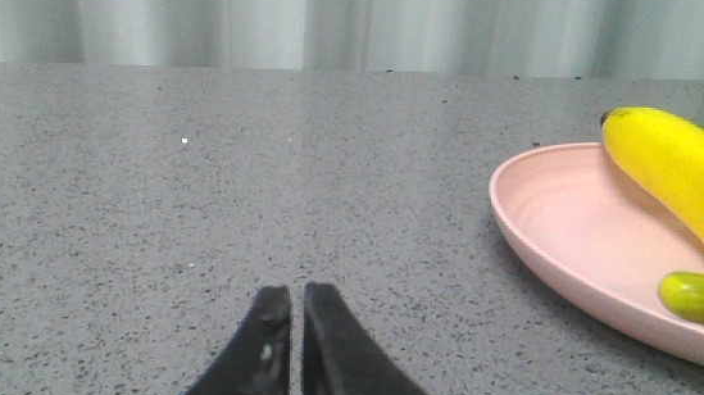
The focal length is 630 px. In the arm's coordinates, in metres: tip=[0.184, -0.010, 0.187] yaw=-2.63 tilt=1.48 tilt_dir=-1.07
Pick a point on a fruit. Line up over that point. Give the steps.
Fruit: pixel (680, 289)
Going straight down, the gripper lands: below the picture
Error right in the picture ≈ 0.142 m
Error up in the picture ≈ 0.094 m
Picture right, in the arm's axes = (cos(yaw), sin(yaw)) = (cos(-2.63), sin(-2.63)) = (-0.872, -0.490)
Picture up, in the arm's axes = (-sin(yaw), cos(yaw)) = (0.490, -0.872)
Move = error right · picture right + error up · picture up = 0.142 · (-0.872, -0.490) + 0.094 · (0.490, -0.872) = (-0.078, -0.152) m
Target = tip + move = (0.184, -0.010) + (-0.078, -0.152) = (0.106, -0.162) m
Length of the move = √((-0.078)² + (-0.152)²) = 0.171 m
Lined up before the move (within 0.02 m)? 0.171 ≥ 0.02, so no
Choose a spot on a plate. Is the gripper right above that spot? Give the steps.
Plate: pixel (585, 228)
Going straight down, the gripper lands: below the picture
Error right in the picture ≈ 0.168 m
Error up in the picture ≈ 0.205 m
Picture right, in the arm's axes = (cos(yaw), sin(yaw)) = (cos(-2.63), sin(-2.63)) = (-0.872, -0.490)
Picture up, in the arm's axes = (-sin(yaw), cos(yaw)) = (0.490, -0.872)
Move = error right · picture right + error up · picture up = 0.168 · (-0.872, -0.490) + 0.205 · (0.490, -0.872) = (-0.046, -0.261) m
Target = tip + move = (0.184, -0.010) + (-0.046, -0.261) = (0.138, -0.271) m
Length of the move = √((-0.046)² + (-0.261)²) = 0.265 m
Lined up (within 0.02 m)? 0.265 ≥ 0.02, so no
